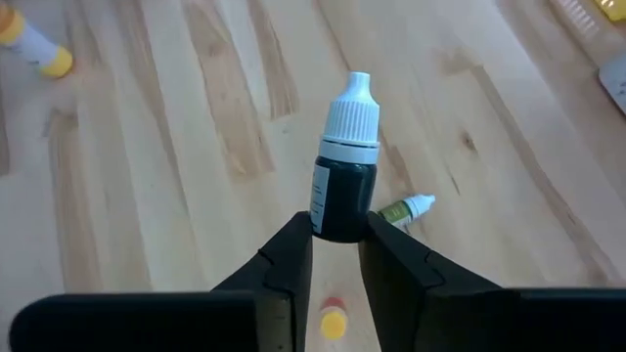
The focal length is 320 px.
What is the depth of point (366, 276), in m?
0.095
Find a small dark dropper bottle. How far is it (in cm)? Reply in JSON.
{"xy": [341, 186], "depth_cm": 8.8}
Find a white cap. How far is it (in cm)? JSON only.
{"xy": [349, 106], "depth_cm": 8.6}
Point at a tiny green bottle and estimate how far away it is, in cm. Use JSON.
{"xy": [405, 207], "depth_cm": 25.5}
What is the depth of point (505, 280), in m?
0.250
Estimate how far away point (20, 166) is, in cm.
31.2
